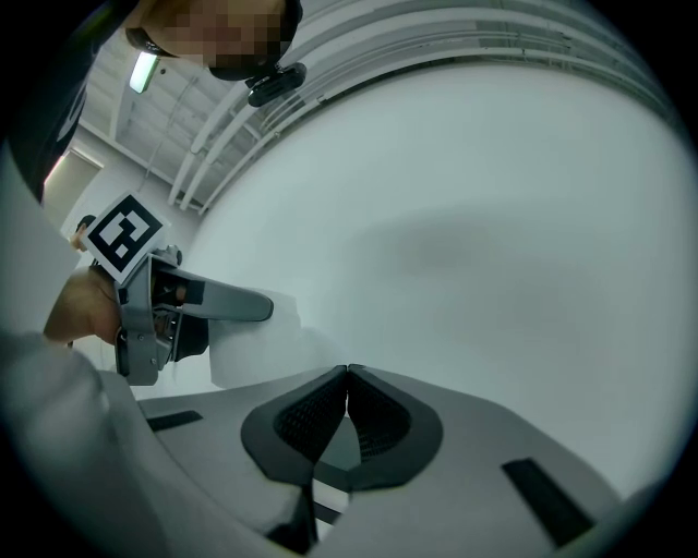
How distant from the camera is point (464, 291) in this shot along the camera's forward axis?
162mm

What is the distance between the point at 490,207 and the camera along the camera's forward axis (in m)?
0.173

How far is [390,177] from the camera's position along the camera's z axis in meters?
0.275

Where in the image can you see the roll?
(253, 344)

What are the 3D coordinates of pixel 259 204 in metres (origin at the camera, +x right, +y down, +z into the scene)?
(-0.349, -0.290, 0.553)

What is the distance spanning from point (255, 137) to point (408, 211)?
1361 mm

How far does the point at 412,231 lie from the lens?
21.8cm

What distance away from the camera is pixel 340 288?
0.241 meters

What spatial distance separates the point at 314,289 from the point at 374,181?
0.768 ft

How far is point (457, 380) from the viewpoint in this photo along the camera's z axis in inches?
5.30

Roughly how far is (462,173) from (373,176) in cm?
16.7

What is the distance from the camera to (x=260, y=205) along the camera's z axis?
537mm

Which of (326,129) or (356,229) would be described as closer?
(356,229)

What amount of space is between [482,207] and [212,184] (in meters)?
2.078

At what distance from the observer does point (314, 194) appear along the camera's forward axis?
373mm

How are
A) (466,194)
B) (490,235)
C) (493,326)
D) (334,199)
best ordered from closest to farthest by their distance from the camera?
1. (493,326)
2. (490,235)
3. (466,194)
4. (334,199)

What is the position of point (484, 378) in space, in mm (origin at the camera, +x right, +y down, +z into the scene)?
(134, 99, 122)

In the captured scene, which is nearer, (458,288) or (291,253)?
(458,288)
